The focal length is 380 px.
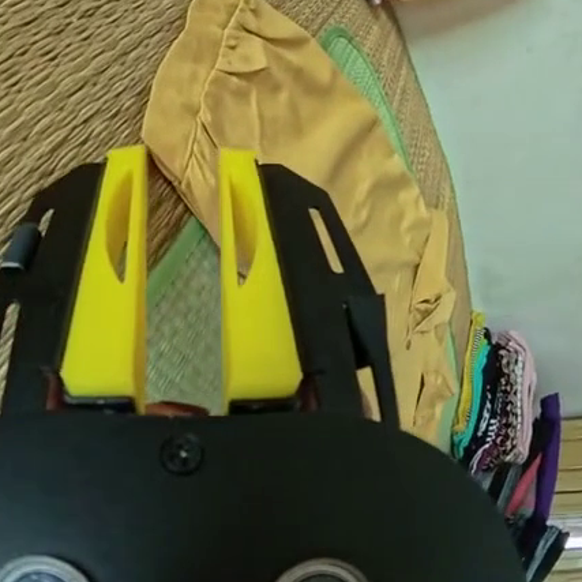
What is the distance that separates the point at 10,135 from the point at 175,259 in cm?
11.0

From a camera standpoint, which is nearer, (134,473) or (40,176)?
(134,473)

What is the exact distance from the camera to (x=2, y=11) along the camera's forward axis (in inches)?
4.10

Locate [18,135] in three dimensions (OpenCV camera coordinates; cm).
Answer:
(-11.5, -6.1, 12.6)

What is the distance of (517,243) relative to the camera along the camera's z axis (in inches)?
35.73

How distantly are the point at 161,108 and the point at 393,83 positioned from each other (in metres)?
0.48

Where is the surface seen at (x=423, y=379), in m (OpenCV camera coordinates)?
(0.212, 0.147, 0.624)

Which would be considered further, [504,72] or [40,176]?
[504,72]

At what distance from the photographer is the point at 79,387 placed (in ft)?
0.21

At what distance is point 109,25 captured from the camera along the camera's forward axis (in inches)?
6.05

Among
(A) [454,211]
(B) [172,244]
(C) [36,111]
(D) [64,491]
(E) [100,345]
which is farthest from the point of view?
(A) [454,211]

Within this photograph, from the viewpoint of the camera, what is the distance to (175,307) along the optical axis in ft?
0.70

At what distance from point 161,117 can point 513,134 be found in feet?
2.52

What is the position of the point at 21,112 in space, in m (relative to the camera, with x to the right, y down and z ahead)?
(-0.115, -0.072, 0.125)

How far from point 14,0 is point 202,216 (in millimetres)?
154

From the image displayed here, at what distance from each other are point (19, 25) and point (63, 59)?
0.03m

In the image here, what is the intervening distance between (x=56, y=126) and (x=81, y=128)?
14mm

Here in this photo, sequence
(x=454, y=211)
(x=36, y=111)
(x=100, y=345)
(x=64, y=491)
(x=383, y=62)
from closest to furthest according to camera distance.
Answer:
(x=64, y=491) < (x=100, y=345) < (x=36, y=111) < (x=383, y=62) < (x=454, y=211)

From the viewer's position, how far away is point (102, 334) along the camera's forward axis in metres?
0.07

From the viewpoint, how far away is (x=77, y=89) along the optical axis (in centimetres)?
14.6

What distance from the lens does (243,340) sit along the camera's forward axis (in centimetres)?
7.7

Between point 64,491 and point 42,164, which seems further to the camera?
point 42,164

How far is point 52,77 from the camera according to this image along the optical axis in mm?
134
